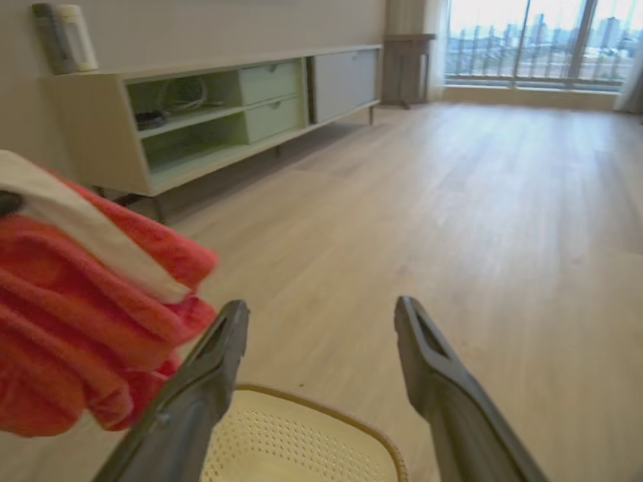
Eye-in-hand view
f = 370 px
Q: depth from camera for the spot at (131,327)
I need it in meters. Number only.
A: 0.21
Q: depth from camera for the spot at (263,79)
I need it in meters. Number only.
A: 1.60
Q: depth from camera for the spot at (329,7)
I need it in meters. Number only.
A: 2.57
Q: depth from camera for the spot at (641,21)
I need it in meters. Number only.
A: 3.03
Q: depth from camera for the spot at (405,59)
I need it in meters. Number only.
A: 3.30
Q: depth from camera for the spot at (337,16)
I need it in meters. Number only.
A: 2.68
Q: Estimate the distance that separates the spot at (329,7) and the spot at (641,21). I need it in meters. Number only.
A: 2.65
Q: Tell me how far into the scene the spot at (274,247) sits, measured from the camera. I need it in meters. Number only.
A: 1.22
